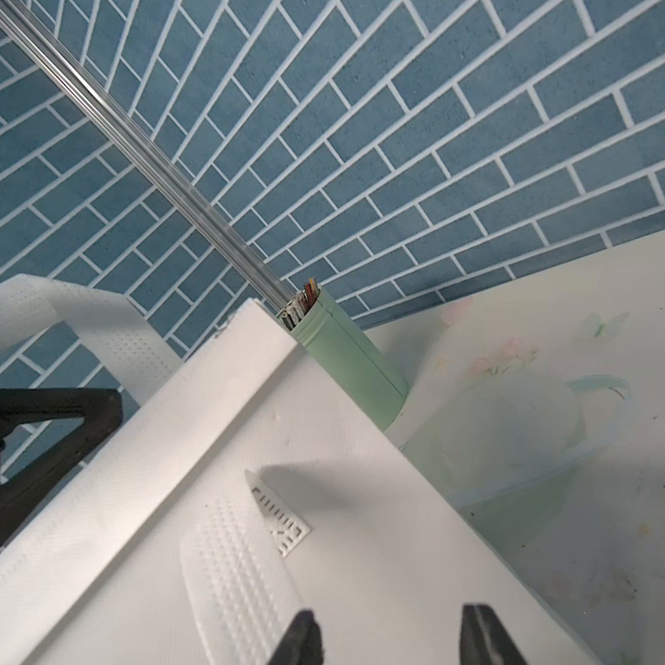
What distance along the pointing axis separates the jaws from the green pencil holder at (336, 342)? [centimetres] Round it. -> 40
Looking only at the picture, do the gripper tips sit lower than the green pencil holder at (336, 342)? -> yes
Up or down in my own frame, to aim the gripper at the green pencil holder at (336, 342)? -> down
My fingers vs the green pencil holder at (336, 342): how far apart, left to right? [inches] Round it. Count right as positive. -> -2
